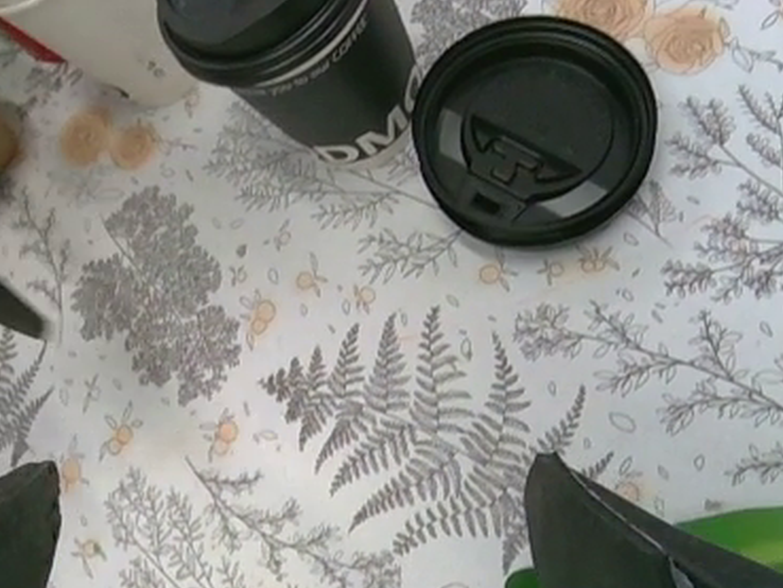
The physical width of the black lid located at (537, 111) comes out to 9.2 cm.
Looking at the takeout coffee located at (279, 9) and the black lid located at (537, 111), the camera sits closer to the takeout coffee.
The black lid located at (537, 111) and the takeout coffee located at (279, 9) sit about 11.6 cm from each other.
